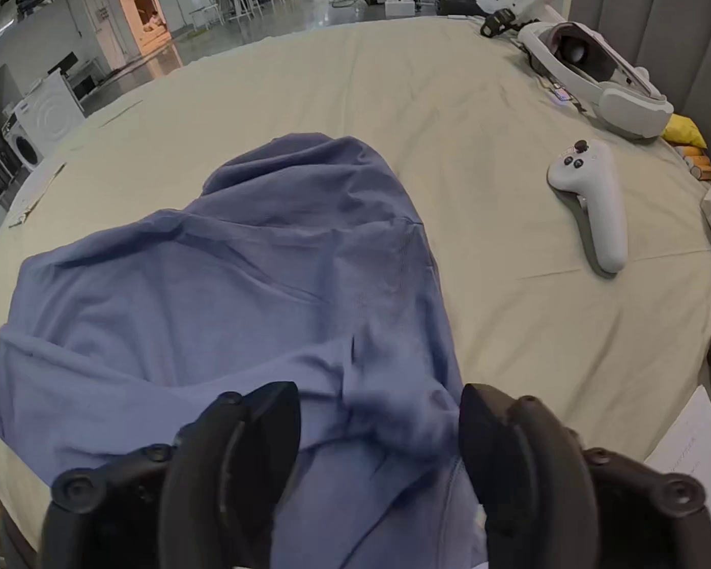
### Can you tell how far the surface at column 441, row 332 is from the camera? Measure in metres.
That's 0.159 metres.

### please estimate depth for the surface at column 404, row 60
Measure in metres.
Roughly 0.358 metres.

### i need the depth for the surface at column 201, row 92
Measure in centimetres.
About 41.9 centimetres.

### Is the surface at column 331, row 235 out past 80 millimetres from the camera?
yes

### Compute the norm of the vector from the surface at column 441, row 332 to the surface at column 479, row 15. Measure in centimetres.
Approximately 238.5 centimetres.

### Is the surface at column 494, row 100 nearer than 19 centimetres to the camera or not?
no

